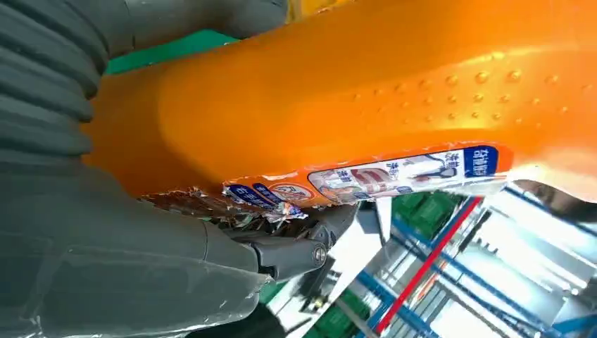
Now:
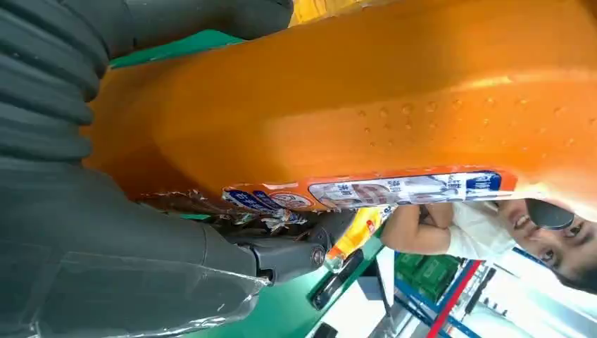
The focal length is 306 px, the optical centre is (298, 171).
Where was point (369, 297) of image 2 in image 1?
[367, 231]
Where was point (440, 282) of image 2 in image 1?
[436, 222]
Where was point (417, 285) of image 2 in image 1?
[414, 224]
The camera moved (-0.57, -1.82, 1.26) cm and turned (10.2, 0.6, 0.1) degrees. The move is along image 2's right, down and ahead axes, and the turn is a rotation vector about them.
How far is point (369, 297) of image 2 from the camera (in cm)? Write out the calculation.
Match in image 1: (367, 231)
Lens distortion: small
Without the rotation = (367, 231) rotated by (-10.2, -0.6, -0.1) degrees = (367, 290)
Shift in y = 290 - 297 = -7 px, too small to triangulate
Depth by eye ≈ 95.6 cm
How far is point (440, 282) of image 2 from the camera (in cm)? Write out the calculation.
Match in image 1: (436, 222)
Lens distortion: small
Without the rotation = (436, 222) rotated by (-10.2, -0.6, -0.1) degrees = (439, 280)
Shift in y = 280 - 282 = -2 px, too small to triangulate
Depth by eye ≈ 260.8 cm
